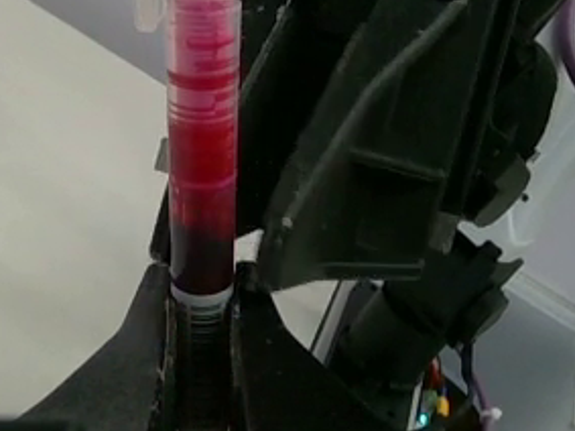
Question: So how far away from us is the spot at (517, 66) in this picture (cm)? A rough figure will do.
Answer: 30 cm

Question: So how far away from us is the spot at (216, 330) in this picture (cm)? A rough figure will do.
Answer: 11 cm

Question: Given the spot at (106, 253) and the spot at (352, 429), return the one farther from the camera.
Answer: the spot at (106, 253)

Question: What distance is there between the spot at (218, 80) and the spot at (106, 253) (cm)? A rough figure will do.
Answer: 49 cm

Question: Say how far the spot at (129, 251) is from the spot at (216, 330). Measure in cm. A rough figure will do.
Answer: 49 cm

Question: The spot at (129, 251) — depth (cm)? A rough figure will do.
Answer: 59 cm

